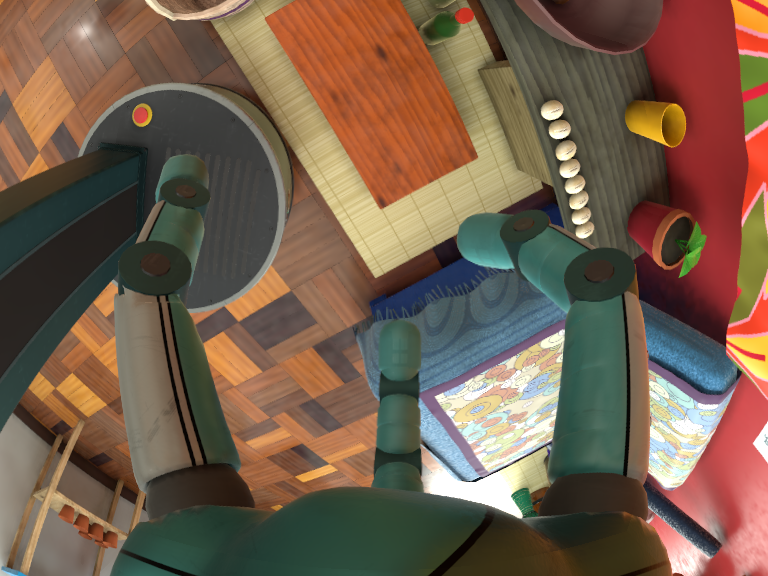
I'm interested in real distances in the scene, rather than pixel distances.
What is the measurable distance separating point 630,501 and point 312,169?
0.954 metres

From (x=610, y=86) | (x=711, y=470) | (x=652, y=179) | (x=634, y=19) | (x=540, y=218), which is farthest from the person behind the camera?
(x=711, y=470)

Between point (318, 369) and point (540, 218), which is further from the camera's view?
point (318, 369)

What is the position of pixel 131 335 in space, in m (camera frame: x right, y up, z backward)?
(-0.049, -0.009, -0.058)

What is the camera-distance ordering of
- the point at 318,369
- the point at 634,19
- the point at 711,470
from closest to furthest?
the point at 634,19 → the point at 711,470 → the point at 318,369

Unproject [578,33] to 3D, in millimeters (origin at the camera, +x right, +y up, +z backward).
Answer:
(255, 333, -339)

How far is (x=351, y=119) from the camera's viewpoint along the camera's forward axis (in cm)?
71.5

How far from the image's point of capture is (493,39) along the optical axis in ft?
2.554

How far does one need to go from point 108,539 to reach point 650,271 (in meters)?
2.327

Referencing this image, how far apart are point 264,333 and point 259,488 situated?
1.072 metres

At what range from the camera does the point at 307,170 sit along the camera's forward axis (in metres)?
0.899

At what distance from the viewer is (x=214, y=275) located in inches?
29.40

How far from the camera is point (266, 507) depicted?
1750 millimetres

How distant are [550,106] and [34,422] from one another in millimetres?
2456

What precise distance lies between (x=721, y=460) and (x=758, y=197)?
2.816 feet

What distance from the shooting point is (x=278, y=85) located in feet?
2.537

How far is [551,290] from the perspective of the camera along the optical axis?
0.087m

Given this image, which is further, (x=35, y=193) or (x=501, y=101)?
(x=501, y=101)

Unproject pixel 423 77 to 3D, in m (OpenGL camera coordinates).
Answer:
(0.086, 0.458, -0.687)

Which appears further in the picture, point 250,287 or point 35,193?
point 250,287

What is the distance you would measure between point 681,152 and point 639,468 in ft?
2.189

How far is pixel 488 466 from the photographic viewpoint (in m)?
1.036

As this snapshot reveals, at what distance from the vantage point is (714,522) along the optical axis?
2.056 feet
